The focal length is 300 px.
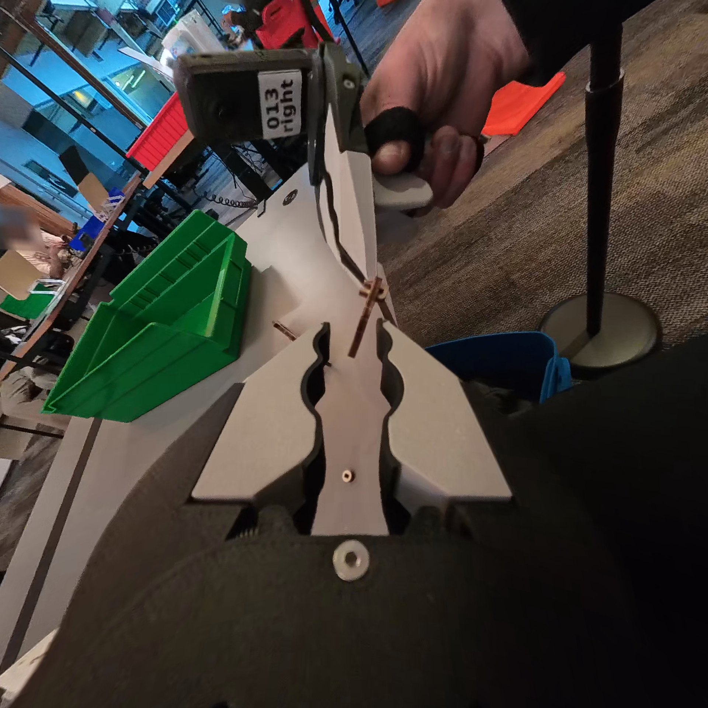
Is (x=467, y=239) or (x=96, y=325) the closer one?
(x=96, y=325)

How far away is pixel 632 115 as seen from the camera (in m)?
0.982

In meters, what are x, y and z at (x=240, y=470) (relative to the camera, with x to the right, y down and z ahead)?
(-0.026, 0.027, 0.068)

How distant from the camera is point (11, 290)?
197.9 centimetres

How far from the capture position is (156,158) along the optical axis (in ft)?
4.526

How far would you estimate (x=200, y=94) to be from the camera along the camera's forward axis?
18.0 cm

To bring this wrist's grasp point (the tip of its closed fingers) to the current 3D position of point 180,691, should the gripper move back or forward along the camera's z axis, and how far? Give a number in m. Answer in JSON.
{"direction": "back", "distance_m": 0.115}

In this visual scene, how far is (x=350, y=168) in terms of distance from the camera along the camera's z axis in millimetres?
146

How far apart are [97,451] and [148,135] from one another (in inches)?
57.67

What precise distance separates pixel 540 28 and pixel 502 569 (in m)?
0.282

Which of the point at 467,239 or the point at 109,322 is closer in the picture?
the point at 109,322

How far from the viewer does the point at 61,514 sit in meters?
0.465

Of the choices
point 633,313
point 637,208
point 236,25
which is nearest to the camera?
point 633,313

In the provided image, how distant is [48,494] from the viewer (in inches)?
21.22

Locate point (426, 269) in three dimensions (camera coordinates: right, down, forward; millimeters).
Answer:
(293, -341, 1196)

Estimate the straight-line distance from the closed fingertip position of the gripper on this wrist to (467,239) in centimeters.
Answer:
116.6

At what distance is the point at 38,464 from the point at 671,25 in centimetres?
536.6

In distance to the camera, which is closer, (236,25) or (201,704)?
(201,704)

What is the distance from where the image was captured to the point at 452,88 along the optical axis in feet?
0.607

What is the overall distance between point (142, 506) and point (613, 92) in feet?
1.754

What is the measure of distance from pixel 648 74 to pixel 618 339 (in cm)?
104.4

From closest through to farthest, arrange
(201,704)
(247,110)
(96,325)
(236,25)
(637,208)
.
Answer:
(201,704), (247,110), (96,325), (637,208), (236,25)

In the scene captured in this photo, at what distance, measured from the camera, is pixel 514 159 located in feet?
3.905

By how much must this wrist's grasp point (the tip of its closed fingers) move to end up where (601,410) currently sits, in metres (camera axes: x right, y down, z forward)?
(0.179, 0.056, 0.063)

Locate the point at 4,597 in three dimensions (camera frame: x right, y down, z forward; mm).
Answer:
(-529, 369, 450)

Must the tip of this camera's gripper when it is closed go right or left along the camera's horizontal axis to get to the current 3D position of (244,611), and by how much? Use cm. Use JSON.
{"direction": "left", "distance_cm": 1.6}

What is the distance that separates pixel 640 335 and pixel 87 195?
3963mm
